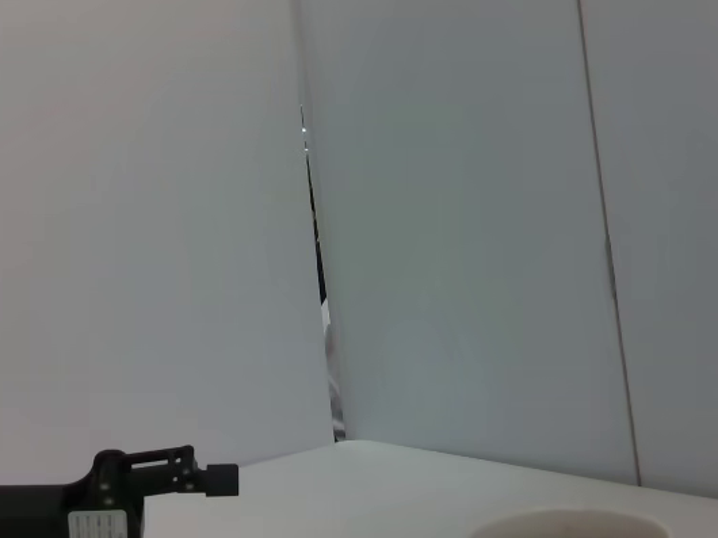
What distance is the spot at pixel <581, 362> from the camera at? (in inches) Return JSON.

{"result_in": 27.7}

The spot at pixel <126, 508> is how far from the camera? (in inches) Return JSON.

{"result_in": 15.4}

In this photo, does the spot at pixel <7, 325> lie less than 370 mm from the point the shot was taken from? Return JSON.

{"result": false}

